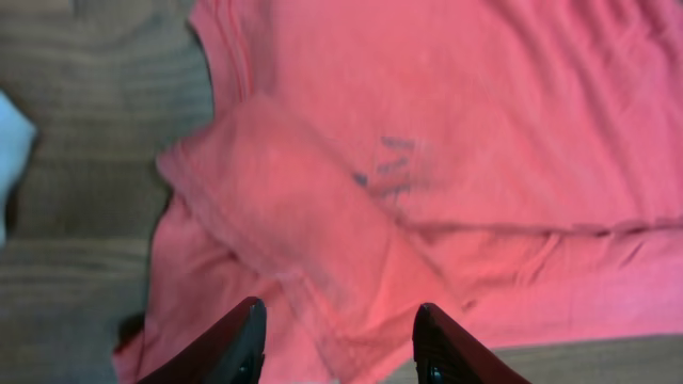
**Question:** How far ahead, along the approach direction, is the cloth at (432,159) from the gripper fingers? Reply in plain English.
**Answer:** The fingertips would draw even with the cloth at (432,159) after a forward move of 16.2 cm.

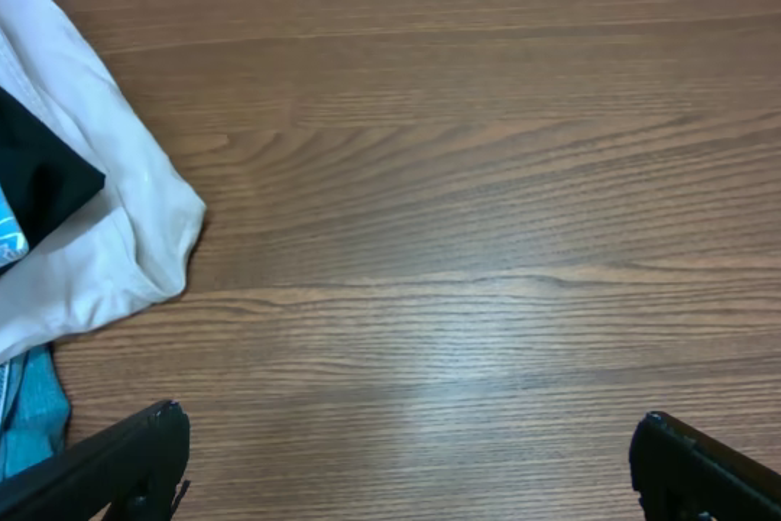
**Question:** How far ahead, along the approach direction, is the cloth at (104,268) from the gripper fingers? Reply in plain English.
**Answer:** The fingertips would draw even with the cloth at (104,268) after a forward move of 18.9 cm.

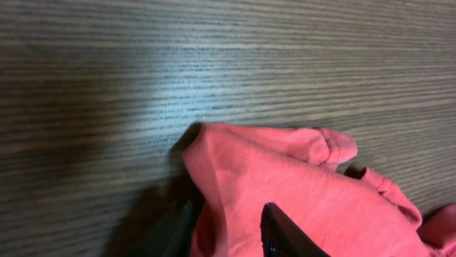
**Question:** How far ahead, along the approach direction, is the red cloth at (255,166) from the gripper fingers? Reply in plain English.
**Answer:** The fingertips would draw even with the red cloth after a forward move of 2.6 cm.

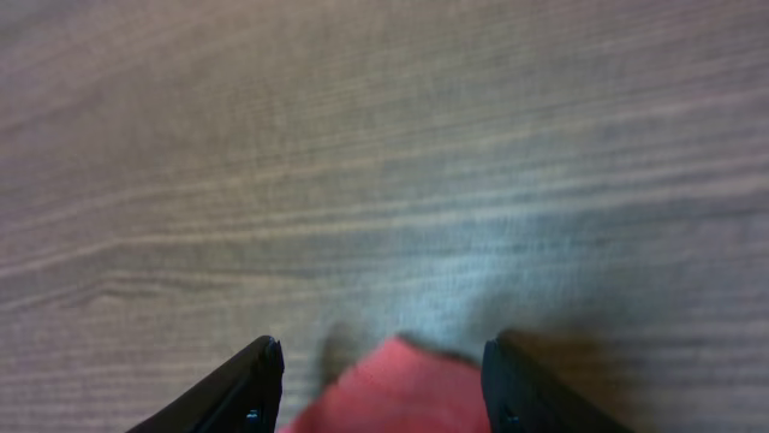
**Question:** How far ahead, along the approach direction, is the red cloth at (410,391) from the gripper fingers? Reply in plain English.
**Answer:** The fingertips would draw even with the red cloth after a forward move of 0.5 cm.

